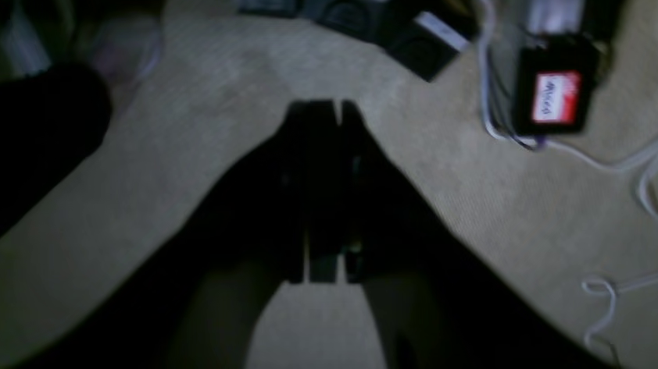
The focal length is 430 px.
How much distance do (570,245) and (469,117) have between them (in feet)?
0.830

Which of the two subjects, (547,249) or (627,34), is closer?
(627,34)

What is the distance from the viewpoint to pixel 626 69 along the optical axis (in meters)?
0.461

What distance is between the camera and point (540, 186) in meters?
0.553

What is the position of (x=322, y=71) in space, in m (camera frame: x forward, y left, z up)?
(0.489, 0.008, 0.133)

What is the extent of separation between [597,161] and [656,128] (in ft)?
0.230

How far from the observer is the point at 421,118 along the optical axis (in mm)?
515

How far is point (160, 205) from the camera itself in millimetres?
630

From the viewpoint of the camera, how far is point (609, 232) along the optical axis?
1.914 ft

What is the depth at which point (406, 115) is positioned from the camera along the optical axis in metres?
0.515

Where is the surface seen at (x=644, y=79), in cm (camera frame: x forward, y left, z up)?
(46.4, -34.6, 11.6)

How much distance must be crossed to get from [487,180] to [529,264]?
163 millimetres

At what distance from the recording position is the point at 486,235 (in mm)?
606

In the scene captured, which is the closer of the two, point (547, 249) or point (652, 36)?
point (652, 36)

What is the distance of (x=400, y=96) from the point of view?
0.500m

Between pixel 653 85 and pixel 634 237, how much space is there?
0.724ft

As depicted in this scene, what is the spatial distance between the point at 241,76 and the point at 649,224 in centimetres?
56.0

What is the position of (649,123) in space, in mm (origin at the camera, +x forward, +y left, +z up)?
(493, -370, 71)

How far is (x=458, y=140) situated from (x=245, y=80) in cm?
27.0

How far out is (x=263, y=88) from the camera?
19.98 inches
